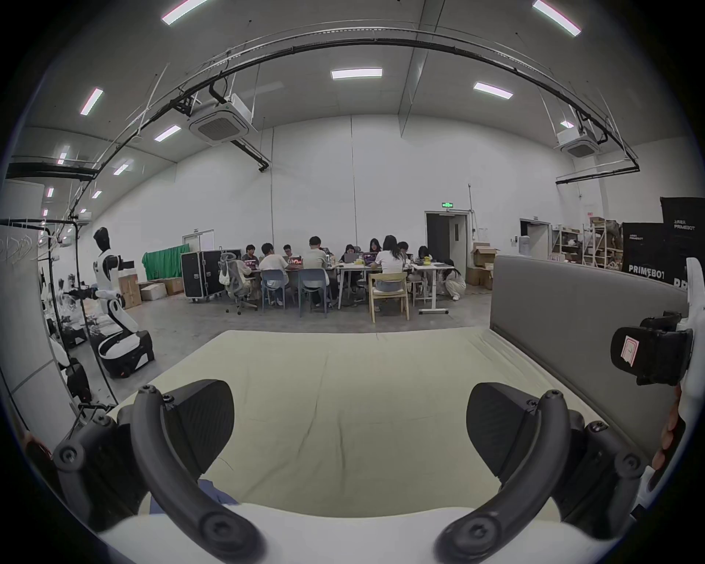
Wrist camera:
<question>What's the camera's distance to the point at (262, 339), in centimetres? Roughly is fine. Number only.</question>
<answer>129</answer>
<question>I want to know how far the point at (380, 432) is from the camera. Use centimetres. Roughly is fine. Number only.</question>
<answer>54</answer>
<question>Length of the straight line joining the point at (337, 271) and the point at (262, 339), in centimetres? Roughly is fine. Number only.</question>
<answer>260</answer>
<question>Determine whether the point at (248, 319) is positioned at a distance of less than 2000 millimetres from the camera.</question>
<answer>no</answer>
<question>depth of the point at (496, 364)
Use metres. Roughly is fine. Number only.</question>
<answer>0.81</answer>
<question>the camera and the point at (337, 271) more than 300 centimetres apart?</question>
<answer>yes</answer>
